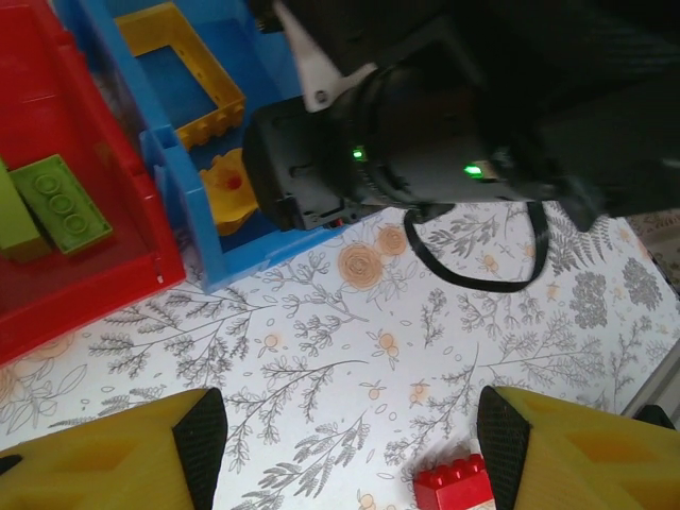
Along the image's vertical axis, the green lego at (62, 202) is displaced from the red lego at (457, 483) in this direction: up.
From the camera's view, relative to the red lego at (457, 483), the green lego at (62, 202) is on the left.
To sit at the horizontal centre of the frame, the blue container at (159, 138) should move right.
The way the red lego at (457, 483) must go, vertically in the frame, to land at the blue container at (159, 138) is up.
